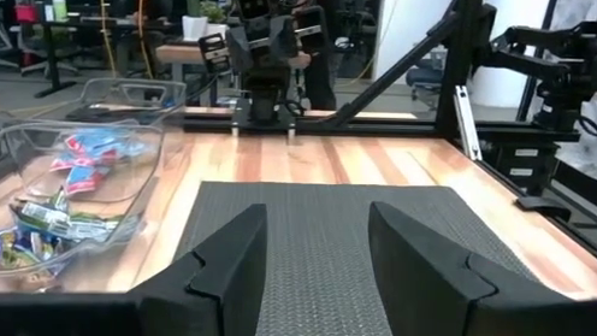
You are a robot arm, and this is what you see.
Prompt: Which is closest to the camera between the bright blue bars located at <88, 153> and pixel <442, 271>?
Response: pixel <442, 271>

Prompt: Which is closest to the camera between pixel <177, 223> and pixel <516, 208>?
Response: pixel <177, 223>

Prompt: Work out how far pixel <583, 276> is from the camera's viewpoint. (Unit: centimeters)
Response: 40.1 cm

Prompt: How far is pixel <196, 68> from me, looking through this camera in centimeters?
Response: 199.6 cm

